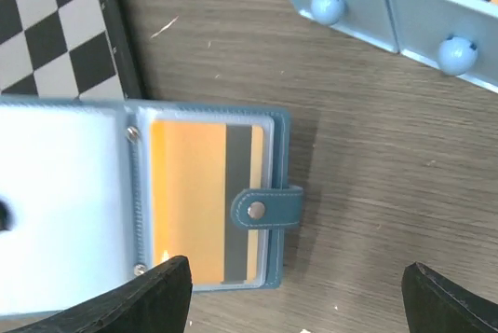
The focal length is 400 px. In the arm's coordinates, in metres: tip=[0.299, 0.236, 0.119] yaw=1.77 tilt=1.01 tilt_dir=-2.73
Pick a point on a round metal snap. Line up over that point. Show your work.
Round metal snap: at (256, 210)
Spot straight below the gripper: (353, 267)
Offset right in the picture ~ -0.032 m
Offset up in the picture ~ 0.028 m
Picture right, in the arm's axes = (cos(yaw), sin(yaw)) = (cos(1.77), sin(1.77)) = (-0.198, 0.980)
Picture up, in the arm's axes = (-sin(yaw), cos(yaw)) = (-0.980, -0.198)
Move = offset right * picture right + offset up * picture up = -0.032 * (-0.198, 0.980) + 0.028 * (-0.980, -0.198) = (-0.021, -0.037) m
New position = tip + move = (0.299, 0.236) + (-0.021, -0.037) = (0.278, 0.199) m
Length of the move = sqrt((-0.021)**2 + (-0.037)**2) = 0.043 m
Lined up already (within 0.02 m)? 0.043 >= 0.02, so no
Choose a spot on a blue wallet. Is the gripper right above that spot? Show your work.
Blue wallet: at (135, 182)
Spot straight below the gripper: (353, 267)
Offset right in the picture ~ -0.081 m
Offset up in the picture ~ 0.040 m
Picture right, in the arm's axes = (cos(yaw), sin(yaw)) = (cos(1.77), sin(1.77)) = (-0.198, 0.980)
Picture up, in the arm's axes = (-sin(yaw), cos(yaw)) = (-0.980, -0.198)
Move = offset right * picture right + offset up * picture up = -0.081 * (-0.198, 0.980) + 0.040 * (-0.980, -0.198) = (-0.023, -0.087) m
New position = tip + move = (0.299, 0.236) + (-0.023, -0.087) = (0.276, 0.149) m
Length of the move = sqrt((-0.023)**2 + (-0.087)**2) = 0.090 m
Lined up (within 0.02 m)? 0.090 >= 0.02, so no
